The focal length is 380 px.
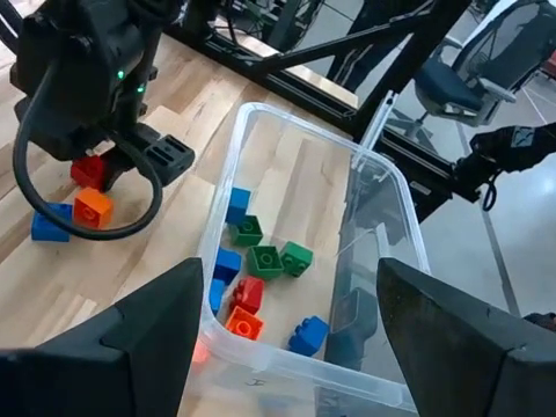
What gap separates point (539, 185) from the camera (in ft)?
12.131

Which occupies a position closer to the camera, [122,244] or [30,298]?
[30,298]

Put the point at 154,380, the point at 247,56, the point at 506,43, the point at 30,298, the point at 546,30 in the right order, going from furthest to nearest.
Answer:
the point at 506,43 > the point at 546,30 > the point at 247,56 > the point at 30,298 > the point at 154,380

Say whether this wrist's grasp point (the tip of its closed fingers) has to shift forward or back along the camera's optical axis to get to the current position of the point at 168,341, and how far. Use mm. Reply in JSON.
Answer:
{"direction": "back", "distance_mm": 35}

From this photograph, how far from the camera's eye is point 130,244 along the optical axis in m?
0.379

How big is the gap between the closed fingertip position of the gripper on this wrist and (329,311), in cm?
35.2

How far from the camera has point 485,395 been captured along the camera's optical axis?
6.4 centimetres

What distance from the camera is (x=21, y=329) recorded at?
28.8 centimetres

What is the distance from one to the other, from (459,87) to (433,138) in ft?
1.746

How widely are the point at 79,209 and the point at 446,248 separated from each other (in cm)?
231.4

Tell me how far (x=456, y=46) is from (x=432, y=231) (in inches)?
55.84

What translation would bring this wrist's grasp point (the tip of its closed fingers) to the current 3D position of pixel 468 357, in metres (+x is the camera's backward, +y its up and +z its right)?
(0.041, -0.007, 0.029)

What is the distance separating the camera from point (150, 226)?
0.404 m

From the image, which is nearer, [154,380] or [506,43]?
[154,380]

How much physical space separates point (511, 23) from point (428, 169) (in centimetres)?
233.3

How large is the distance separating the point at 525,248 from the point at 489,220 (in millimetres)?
312

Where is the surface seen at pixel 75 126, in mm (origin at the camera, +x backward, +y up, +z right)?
(-274, 61, -152)

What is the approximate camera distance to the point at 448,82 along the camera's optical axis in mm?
2610

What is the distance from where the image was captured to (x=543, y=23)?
228.1 cm

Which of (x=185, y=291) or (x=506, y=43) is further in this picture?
(x=506, y=43)

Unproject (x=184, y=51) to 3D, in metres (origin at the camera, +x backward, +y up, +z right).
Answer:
(-0.674, 0.285, -0.170)

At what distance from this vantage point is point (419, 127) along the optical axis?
2.759 metres

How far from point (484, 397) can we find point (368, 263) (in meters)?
0.337

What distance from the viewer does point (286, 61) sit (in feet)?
2.220

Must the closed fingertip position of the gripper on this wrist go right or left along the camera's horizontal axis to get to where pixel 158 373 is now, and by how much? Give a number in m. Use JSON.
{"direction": "left", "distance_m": 0.027}

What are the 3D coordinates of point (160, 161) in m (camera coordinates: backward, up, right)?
(-0.341, 0.043, -0.109)

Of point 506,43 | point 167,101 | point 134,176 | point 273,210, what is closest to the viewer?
point 134,176
